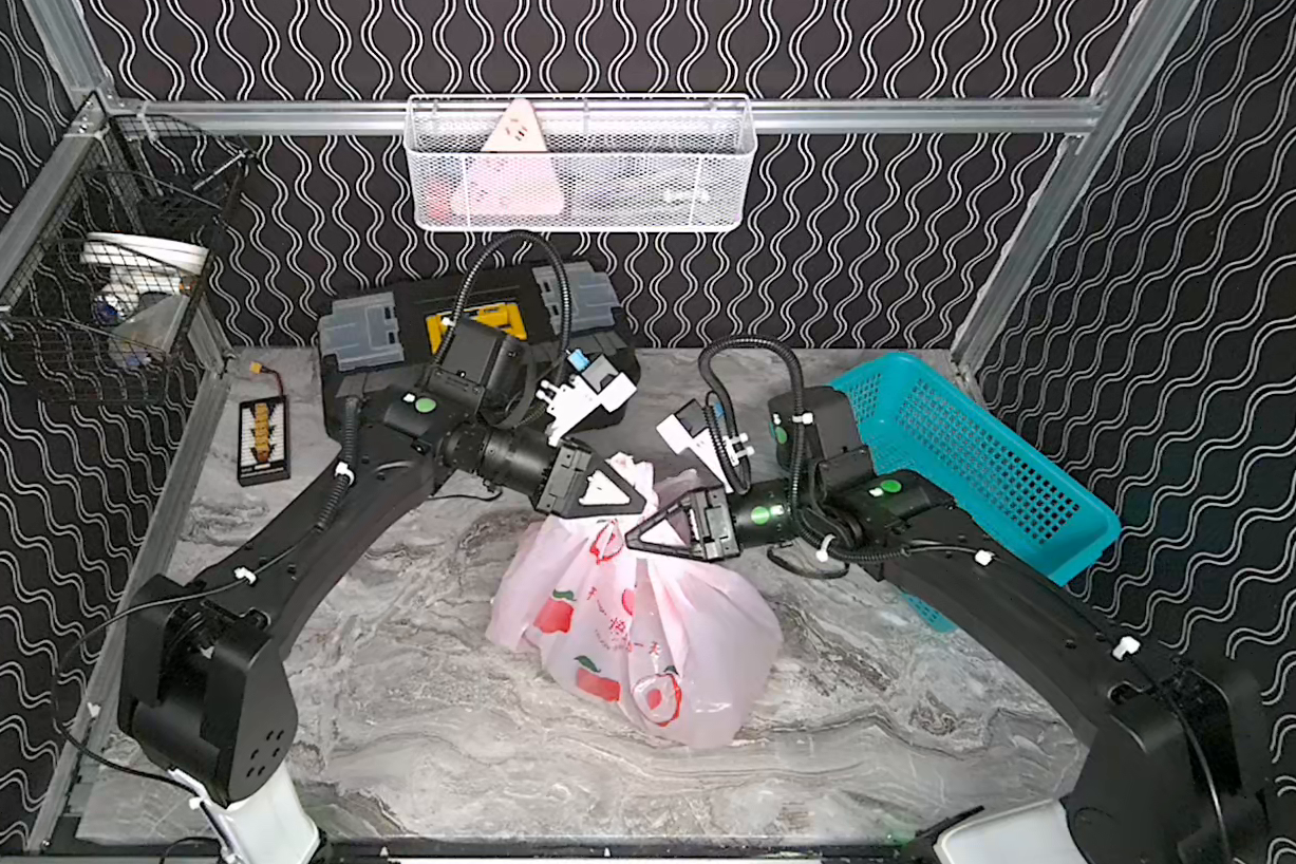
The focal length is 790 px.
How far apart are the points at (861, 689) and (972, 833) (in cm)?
28.0
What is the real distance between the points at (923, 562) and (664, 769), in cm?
42.0
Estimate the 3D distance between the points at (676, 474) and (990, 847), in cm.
40.3
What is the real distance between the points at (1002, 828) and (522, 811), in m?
0.445
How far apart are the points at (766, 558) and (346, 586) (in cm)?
52.9
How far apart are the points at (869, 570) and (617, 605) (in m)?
0.248
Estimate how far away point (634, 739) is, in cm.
86.3
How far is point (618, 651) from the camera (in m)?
0.782
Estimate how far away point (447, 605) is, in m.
0.961
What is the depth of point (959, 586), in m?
0.533
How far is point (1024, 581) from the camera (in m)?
0.521
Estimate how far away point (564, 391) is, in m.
0.700
